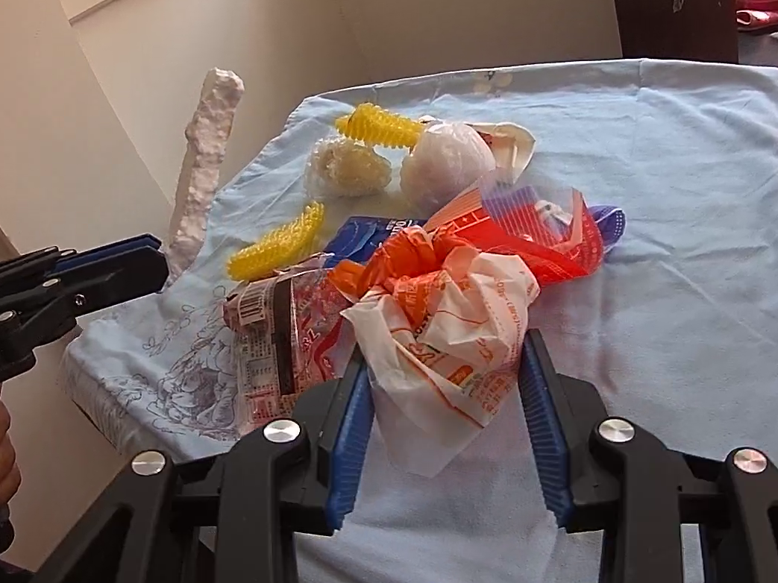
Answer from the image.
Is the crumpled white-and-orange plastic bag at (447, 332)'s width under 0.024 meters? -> no
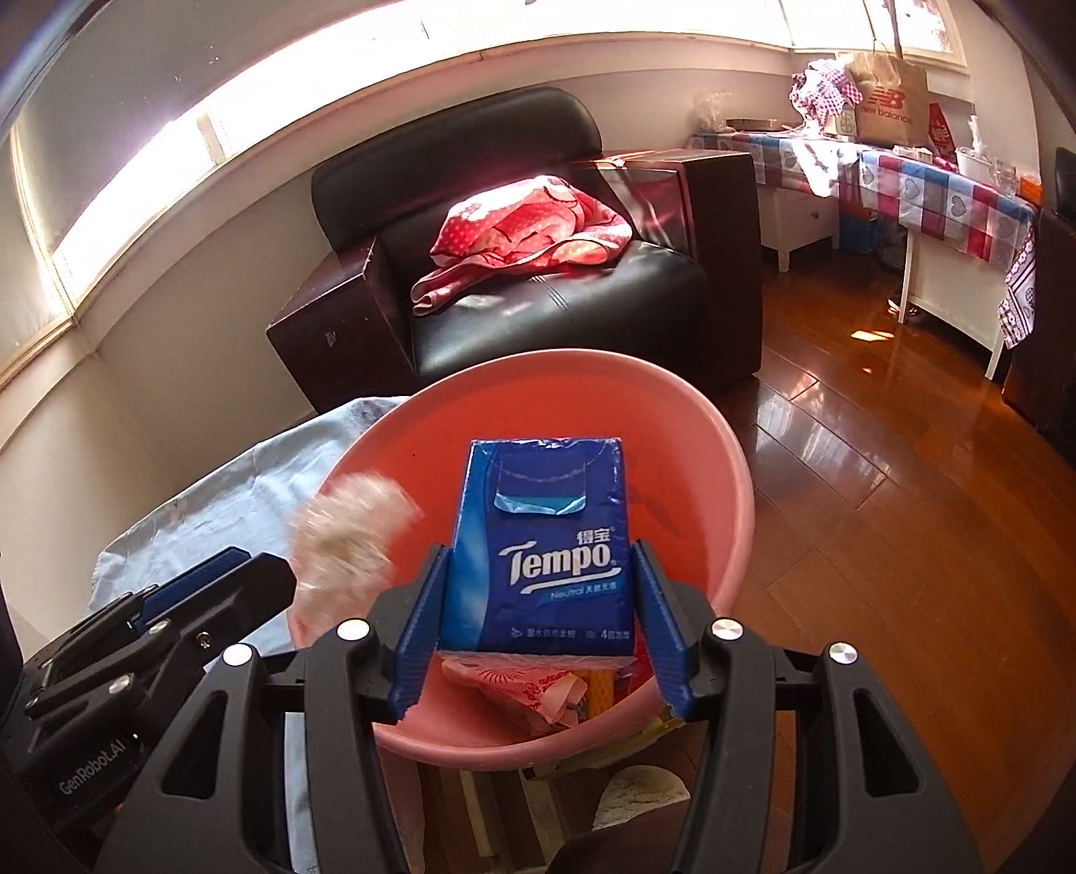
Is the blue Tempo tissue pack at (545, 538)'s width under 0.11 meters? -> yes
